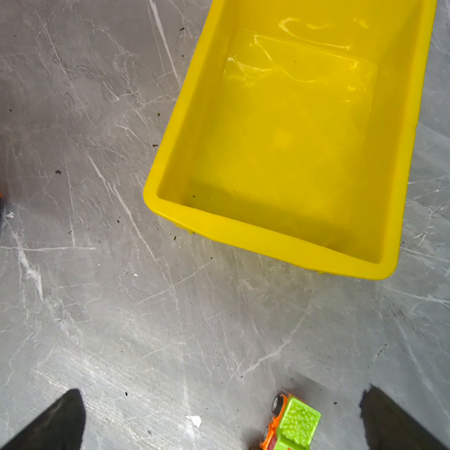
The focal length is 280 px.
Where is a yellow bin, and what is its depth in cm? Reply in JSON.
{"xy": [281, 168], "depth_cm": 27.8}
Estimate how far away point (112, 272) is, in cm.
26.2
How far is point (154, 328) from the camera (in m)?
0.253
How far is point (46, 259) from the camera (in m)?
0.265
